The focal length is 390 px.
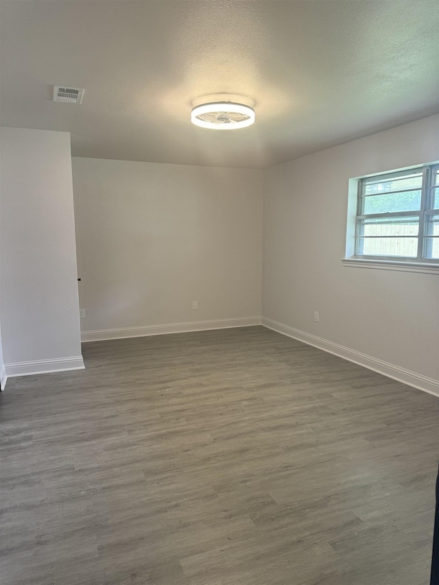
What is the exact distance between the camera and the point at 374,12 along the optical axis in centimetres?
179

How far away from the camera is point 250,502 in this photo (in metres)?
2.05

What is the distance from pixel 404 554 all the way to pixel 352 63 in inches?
102

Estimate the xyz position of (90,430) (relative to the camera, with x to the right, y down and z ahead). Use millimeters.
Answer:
(-946, 1015, 2834)

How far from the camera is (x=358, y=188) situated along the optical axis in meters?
4.30

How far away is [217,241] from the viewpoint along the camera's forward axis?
19.2 feet

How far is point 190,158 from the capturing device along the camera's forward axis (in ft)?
16.8

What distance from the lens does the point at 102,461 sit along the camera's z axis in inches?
95.7

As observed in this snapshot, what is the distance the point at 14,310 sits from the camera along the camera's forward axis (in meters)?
3.86

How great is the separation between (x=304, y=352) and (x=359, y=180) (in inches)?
82.3

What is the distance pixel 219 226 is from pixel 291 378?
112 inches

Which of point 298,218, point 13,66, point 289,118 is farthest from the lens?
point 298,218

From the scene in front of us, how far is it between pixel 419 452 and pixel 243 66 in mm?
2673

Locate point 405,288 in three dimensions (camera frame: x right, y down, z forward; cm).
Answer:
(176, -4, 366)

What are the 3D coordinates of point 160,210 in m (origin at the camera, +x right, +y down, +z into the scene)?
(-0.84, -1.17, 5.47)

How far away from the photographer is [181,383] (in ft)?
12.2

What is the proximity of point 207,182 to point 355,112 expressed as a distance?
2839mm

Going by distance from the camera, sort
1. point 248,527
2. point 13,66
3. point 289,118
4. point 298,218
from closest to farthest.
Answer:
1. point 248,527
2. point 13,66
3. point 289,118
4. point 298,218

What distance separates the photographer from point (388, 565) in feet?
5.40

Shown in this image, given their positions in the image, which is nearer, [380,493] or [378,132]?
[380,493]

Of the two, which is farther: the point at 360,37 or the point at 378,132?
the point at 378,132

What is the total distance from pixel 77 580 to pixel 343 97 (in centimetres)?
328

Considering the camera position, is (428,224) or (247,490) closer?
(247,490)
